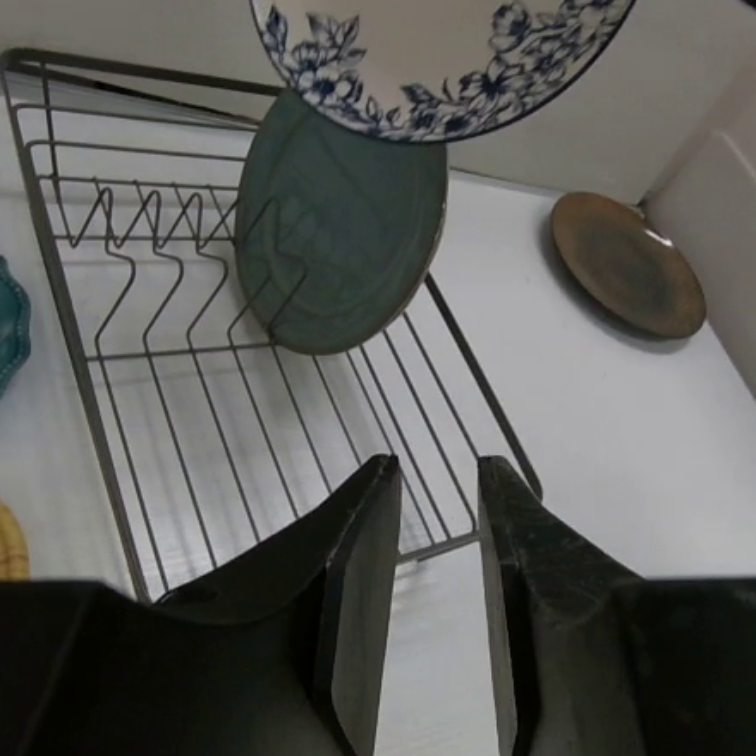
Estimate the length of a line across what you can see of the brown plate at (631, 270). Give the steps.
True span: about 23.9 cm
Opposite edges: (560, 198), (694, 332)
Span in the image = sqrt((694 - 560)^2 + (332 - 198)^2) = 190 px
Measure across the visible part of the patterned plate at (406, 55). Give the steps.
True span: about 16.3 cm
Opposite edges: (270, 56), (595, 56)
Span in the image = 595 - 270 = 325 px
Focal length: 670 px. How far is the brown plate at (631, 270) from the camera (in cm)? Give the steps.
Depth = focal length * true span / span in the image = 670 * 23.9 / 190 = 84.3 cm
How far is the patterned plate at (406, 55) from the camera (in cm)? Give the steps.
Depth = focal length * true span / span in the image = 670 * 16.3 / 325 = 33.6 cm
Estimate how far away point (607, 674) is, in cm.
4.1
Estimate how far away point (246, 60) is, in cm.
65.3
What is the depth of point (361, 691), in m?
0.104
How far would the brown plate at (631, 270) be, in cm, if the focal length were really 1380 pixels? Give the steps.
Depth = focal length * true span / span in the image = 1380 * 23.9 / 190 = 173.6 cm
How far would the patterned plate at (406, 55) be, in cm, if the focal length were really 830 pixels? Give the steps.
Depth = focal length * true span / span in the image = 830 * 16.3 / 325 = 41.6 cm
